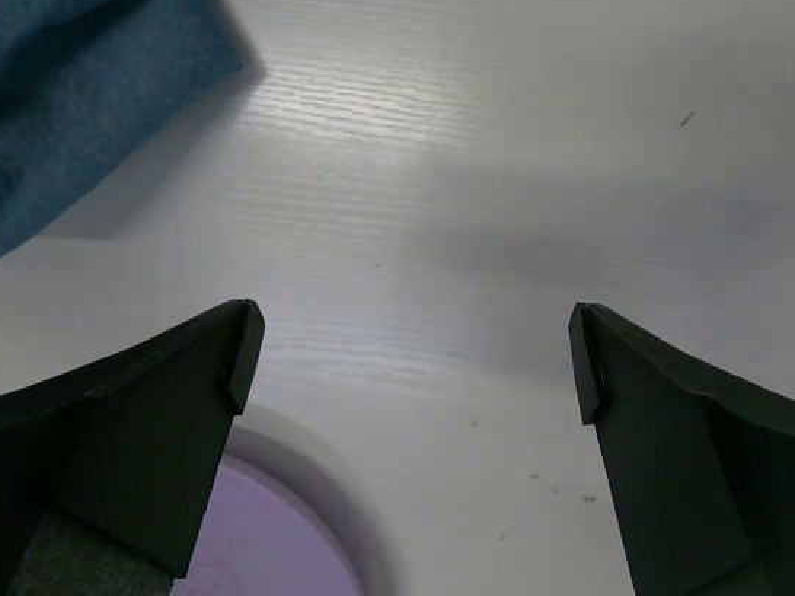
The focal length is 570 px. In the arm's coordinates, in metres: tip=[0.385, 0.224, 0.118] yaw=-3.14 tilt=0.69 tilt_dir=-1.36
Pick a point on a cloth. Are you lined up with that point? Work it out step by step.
Cloth: pixel (91, 28)
Where the gripper would land if lowered straight down: (461, 243)
Error right in the image ≈ -0.145 m
Error up in the image ≈ 0.086 m
Image right, in the arm's axes = (cos(yaw), sin(yaw)) = (cos(-3.14), sin(-3.14)) = (-1.000, -0.002)
Image up, in the arm's axes = (-sin(yaw), cos(yaw)) = (0.002, -1.000)
Move = error right · image right + error up · image up = -0.145 · (-1.000, -0.002) + 0.086 · (0.002, -1.000) = (0.145, -0.086) m
Target = tip + move = (0.385, 0.224) + (0.145, -0.086) = (0.530, 0.138) m
Distance to move = √(0.145² + (-0.086)²) = 0.169 m
Lined up (within 0.02 m)? 0.169 ≥ 0.02, so no
